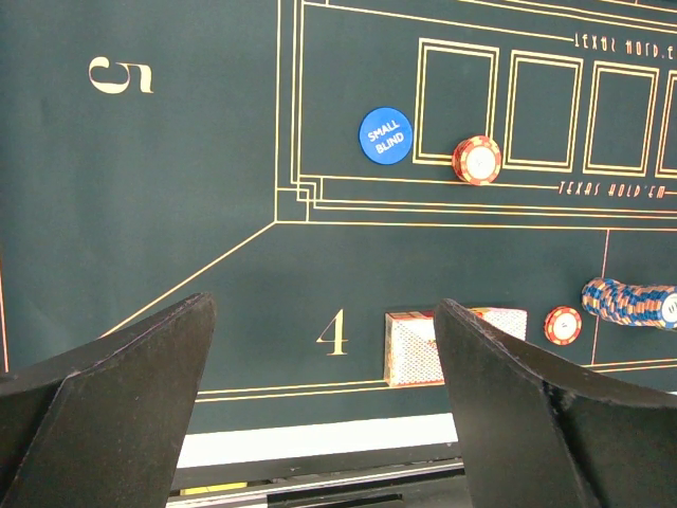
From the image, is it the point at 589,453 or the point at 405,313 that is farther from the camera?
the point at 405,313

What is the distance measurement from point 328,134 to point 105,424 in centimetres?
30.7

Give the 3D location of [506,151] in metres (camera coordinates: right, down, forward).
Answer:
(0.161, -0.101, 0.392)

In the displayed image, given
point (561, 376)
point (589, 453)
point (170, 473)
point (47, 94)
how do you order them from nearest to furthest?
point (589, 453) → point (561, 376) → point (170, 473) → point (47, 94)

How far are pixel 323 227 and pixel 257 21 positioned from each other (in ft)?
0.566

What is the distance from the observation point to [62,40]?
302mm

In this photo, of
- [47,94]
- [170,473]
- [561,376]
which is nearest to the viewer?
[561,376]

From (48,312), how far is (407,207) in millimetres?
311

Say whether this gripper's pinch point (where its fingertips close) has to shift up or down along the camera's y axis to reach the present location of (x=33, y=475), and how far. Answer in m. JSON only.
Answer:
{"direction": "down", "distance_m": 0.017}

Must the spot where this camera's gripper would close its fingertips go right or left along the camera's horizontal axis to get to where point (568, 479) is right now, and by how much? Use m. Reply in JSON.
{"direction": "right", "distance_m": 0.042}

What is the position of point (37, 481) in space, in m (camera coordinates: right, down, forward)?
(-0.049, 0.036, 0.067)

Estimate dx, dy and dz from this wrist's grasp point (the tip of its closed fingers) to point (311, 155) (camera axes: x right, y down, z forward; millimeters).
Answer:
(-16, -105, 203)

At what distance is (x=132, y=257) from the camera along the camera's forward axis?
33.3cm

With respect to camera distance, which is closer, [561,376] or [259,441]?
[561,376]

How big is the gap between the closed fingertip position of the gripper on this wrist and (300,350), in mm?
238

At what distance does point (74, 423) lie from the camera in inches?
2.85

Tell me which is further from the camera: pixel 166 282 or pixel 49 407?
pixel 166 282

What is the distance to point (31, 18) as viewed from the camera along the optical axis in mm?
296

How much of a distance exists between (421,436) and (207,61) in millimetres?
395

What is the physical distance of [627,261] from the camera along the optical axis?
443mm

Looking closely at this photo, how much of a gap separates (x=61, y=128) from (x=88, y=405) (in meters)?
0.310

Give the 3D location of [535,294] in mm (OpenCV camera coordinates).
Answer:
(204, 37, 423)

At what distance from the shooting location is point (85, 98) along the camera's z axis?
12.21 inches

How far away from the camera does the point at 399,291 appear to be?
38.9 cm

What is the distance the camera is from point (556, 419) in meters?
0.067

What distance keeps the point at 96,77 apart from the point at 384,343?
0.323 meters

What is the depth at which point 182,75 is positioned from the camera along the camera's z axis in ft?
1.058
